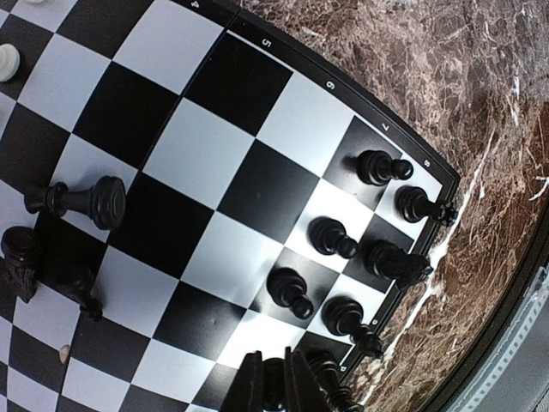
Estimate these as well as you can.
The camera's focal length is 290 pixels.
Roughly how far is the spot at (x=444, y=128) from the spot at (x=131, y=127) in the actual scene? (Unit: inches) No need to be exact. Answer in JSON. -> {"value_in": 7}
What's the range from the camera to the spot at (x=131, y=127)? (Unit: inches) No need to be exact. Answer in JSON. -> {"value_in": 4}
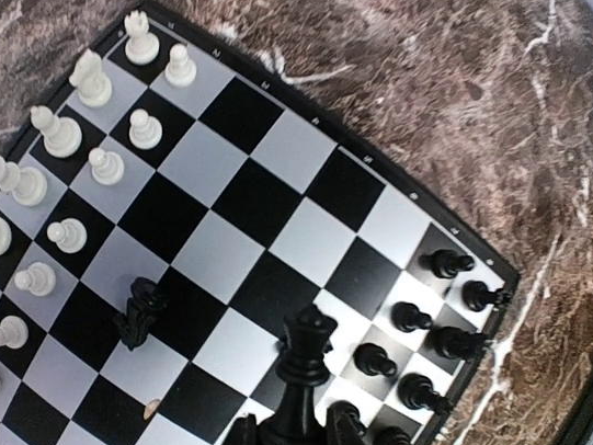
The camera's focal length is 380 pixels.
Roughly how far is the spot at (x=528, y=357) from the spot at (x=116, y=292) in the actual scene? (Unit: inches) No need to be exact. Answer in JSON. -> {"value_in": 10}
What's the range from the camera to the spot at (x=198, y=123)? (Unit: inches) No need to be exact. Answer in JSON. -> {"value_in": 7}
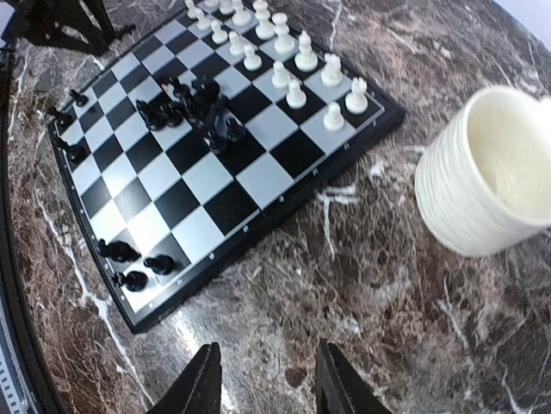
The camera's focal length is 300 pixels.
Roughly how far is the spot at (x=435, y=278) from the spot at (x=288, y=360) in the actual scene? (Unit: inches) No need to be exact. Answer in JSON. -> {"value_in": 5}
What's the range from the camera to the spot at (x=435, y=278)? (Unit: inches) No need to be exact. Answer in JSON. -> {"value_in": 8}
